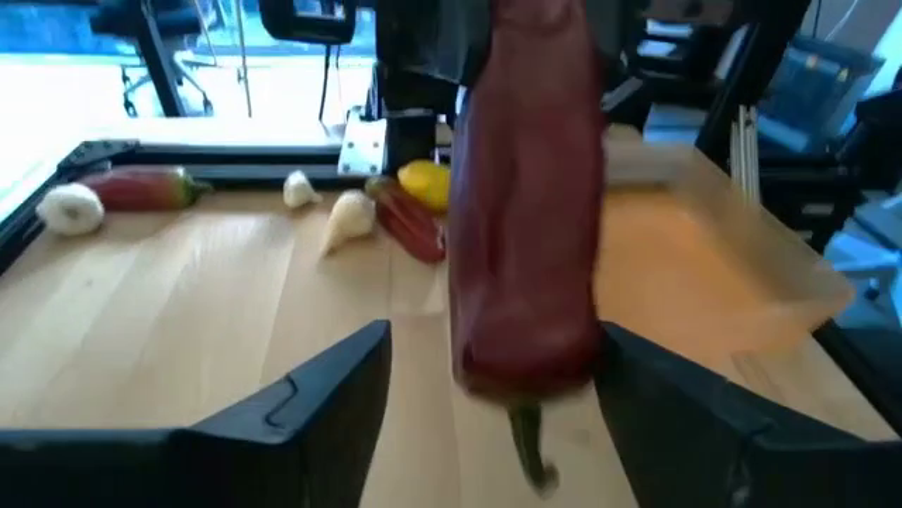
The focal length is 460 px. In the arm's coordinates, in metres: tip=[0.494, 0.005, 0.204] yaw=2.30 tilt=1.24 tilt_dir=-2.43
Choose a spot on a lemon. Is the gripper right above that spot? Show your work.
Lemon: at (424, 177)
Spot straight below the gripper: (497, 338)
Error right in the image ≈ -0.035 m
Error up in the image ≈ 0.351 m
Image right, in the arm's axes = (cos(yaw), sin(yaw)) = (cos(2.30), sin(2.30)) = (-0.666, 0.746)
Image up, in the arm's axes = (-sin(yaw), cos(yaw)) = (-0.746, -0.666)
Move = error right × image right + error up × image up = -0.035 × (-0.666, 0.746) + 0.351 × (-0.746, -0.666) = (-0.239, -0.260) m
New position = tip + move = (0.494, 0.005) + (-0.239, -0.260) = (0.255, -0.255) m
Length of the move = √((-0.239)² + (-0.260)²) = 0.353 m
Lined up (within 0.02 m)? 0.353 ≥ 0.02, so no
